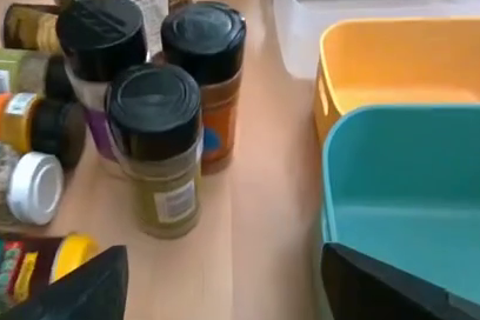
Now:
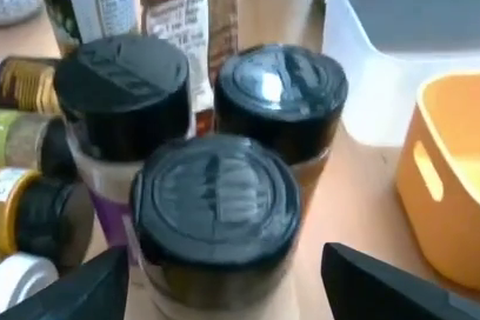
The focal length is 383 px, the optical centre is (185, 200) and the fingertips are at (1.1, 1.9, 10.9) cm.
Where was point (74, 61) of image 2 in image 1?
[69, 13]
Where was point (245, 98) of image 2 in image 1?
[179, 39]
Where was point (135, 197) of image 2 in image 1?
[108, 100]
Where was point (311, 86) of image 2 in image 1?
[223, 30]
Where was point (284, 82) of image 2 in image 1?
[205, 27]
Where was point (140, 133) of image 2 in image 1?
[111, 62]
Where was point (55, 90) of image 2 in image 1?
[57, 33]
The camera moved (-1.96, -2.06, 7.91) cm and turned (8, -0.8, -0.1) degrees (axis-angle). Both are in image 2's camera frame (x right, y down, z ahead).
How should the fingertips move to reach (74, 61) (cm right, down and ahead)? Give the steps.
Same point in image 1: (69, 13)
Lens distortion: small, but there's too little parallax to triangulate reliably
Depth by eye ≈ 12.4 cm
Right of the camera = (x - centre x) * depth / focal length = (74 - 185) * 12.4 / 383 = -3.6 cm
Down from the camera = (y - centre y) * depth / focal length = (61 - 200) * 12.4 / 383 = -4.5 cm
From the fingertips = (right, down, depth) - fingertips = (-3.6, -4.5, 12.4) - (1.1, 1.9, 10.9) = (-4.7, -6.4, 1.5) cm
Is that point where the fingertips would close? no
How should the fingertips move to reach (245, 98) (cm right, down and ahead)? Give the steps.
Same point in image 1: (179, 39)
Lens distortion: small
Without the rotation = (179, 39) rotated by (-8, 0.8, 0.1) degrees = (185, 99)
Disparity in x = 185 - 245 = -60 px
Pixels from centre = 185 - 185 = 0 px
Depth = (focal length * move right - pixels from centre * move ahead) / disparity = (383 * (-1.96) - 0 * 7.91) / (-60) = (-750.68 - 0) / (-60) = -750.68 / (-60) = 12.5 cm
Right of the camera = (x - centre x) * depth / focal length = (245 - 185) * 12.5 / 383 = 2.0 cm
Down from the camera = (y - centre y) * depth / focal length = (98 - 200) * 12.5 / 383 = -3.3 cm
From the fingertips = (right, down, depth) - fingertips = (2.0, -3.3, 12.5) - (1.1, 1.9, 10.9) = (0.9, -5.2, 1.6) cm
Is that point where the fingertips would close? no
